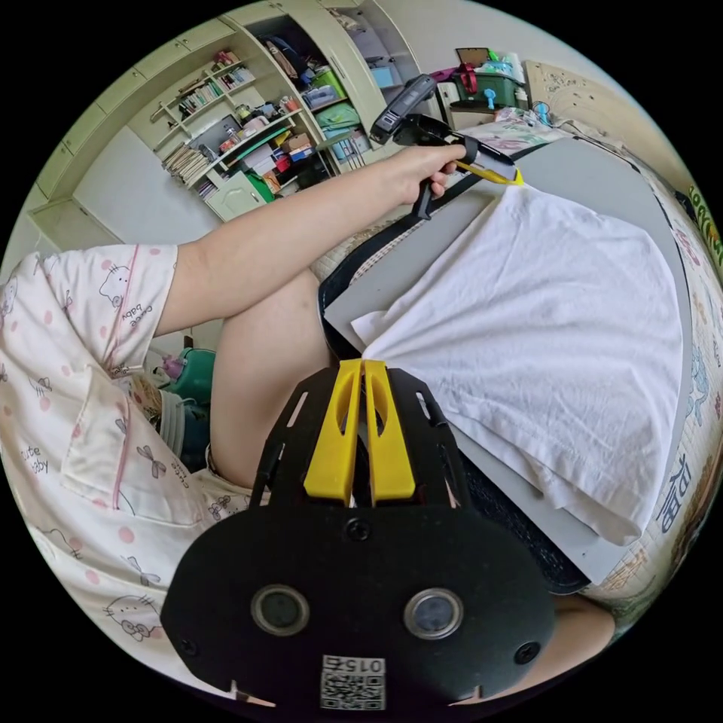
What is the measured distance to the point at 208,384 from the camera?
122.4 cm

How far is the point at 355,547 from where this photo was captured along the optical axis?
0.140ft

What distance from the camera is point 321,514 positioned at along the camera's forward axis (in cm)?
5.0

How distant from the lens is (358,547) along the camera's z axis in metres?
0.043

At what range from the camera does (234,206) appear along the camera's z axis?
1.634 m

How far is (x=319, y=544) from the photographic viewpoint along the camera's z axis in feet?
0.142

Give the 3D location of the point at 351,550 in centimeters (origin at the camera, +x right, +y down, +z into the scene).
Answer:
(-0.3, 4.4, 4.2)

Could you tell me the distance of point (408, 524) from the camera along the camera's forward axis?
0.157 feet

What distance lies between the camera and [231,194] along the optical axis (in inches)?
60.10

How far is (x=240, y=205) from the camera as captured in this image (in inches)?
65.54
